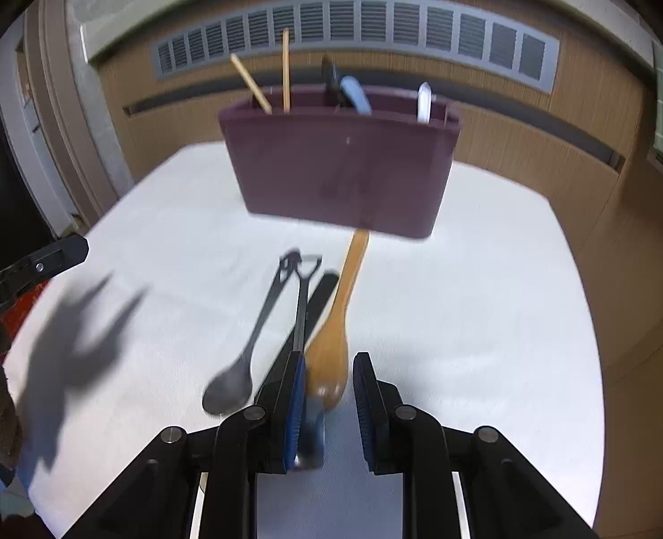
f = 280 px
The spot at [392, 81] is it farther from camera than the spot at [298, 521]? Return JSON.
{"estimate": true}

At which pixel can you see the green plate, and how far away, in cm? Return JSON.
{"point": null, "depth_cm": null}

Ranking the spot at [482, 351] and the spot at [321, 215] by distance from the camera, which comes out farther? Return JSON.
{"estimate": "spot at [321, 215]"}

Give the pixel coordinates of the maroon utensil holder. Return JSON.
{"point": [343, 165]}

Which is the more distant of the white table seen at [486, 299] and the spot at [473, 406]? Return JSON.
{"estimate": "white table seen at [486, 299]"}

